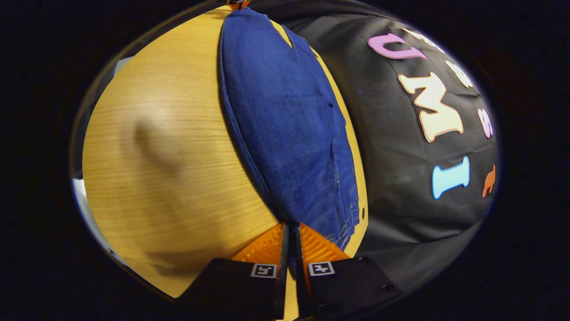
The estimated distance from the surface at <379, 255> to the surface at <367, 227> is 251 mm.
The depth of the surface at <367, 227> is 630 mm.
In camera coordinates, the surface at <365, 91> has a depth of 529 mm.
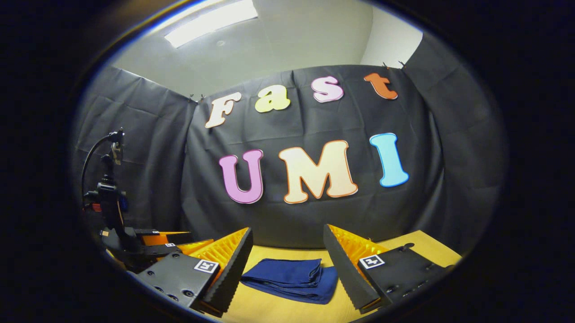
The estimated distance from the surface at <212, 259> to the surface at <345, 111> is 852 mm.
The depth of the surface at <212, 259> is 70 mm.
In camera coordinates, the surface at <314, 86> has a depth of 787 mm.
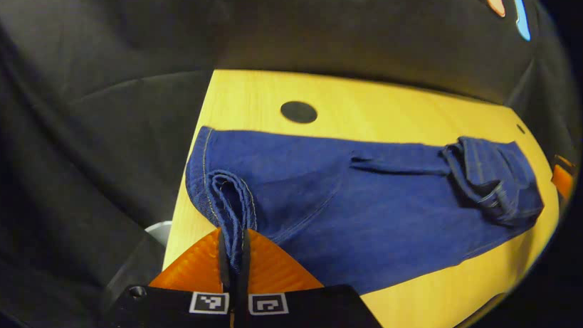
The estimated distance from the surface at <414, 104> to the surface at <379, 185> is 281 mm.
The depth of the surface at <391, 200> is 224 mm.
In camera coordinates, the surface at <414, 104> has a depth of 404 mm.
